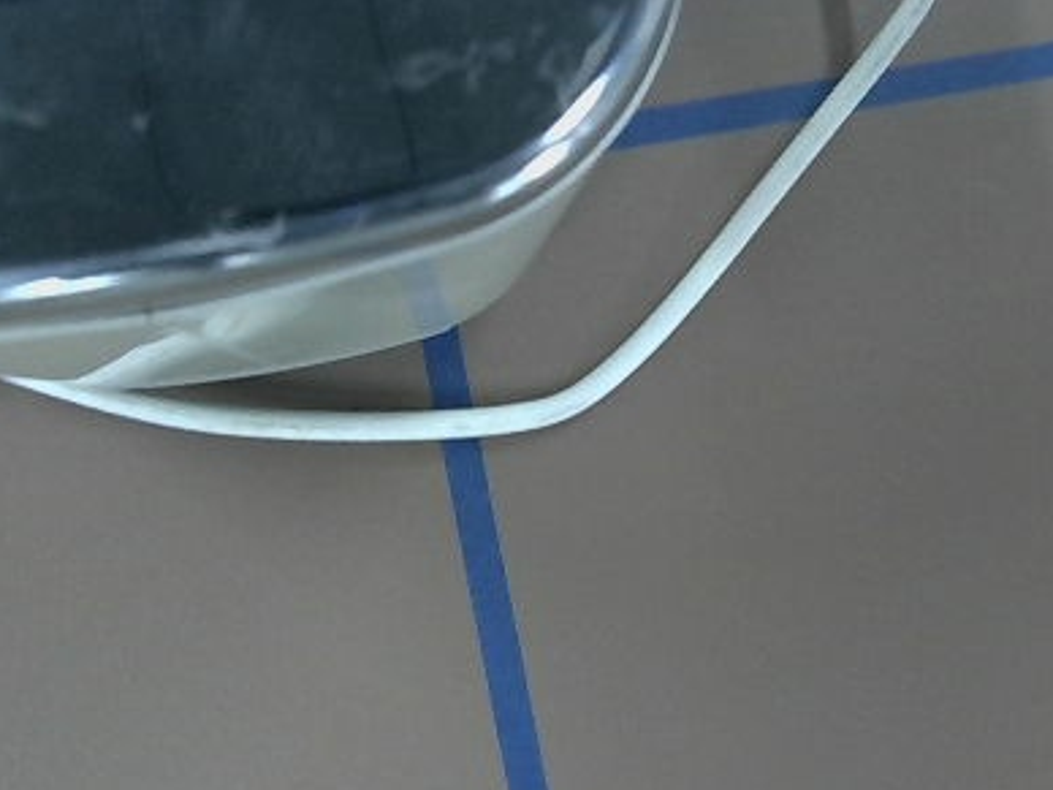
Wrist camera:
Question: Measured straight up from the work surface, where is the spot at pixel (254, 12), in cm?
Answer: 18.3

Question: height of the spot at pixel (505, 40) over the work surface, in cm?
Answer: 18.3

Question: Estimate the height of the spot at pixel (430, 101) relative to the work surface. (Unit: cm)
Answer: 18.3

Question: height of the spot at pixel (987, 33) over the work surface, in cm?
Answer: 0.0

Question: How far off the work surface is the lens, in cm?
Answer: 33.1

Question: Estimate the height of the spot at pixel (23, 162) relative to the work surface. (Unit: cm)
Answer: 18.3

